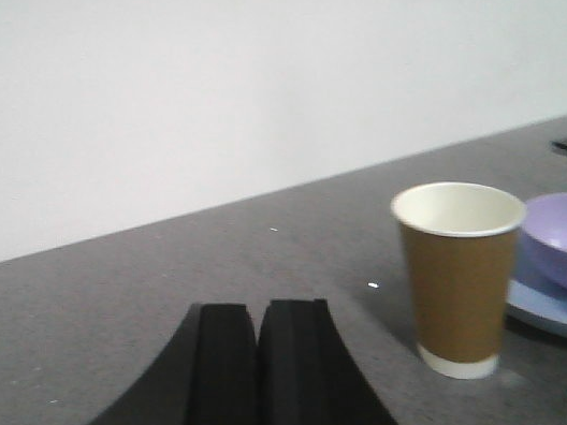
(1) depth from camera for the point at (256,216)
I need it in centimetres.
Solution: 72.1 centimetres
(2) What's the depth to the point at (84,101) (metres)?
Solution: 0.646 metres
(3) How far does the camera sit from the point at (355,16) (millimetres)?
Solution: 752 millimetres
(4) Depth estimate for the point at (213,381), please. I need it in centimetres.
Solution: 9.0 centimetres
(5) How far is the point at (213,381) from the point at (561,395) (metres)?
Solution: 0.382 metres
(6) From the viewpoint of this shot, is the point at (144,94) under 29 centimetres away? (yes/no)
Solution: no
